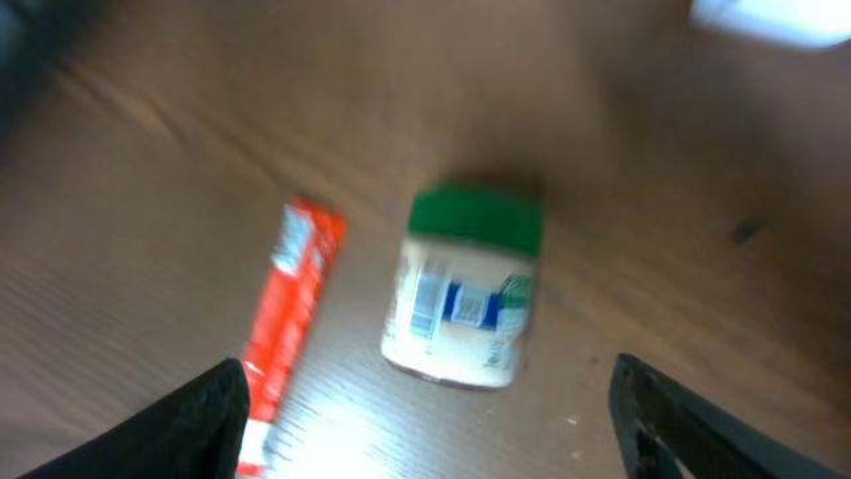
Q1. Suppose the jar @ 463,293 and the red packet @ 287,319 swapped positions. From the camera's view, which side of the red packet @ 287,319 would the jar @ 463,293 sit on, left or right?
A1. Left

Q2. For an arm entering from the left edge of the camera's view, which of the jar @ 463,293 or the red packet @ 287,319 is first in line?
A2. The red packet

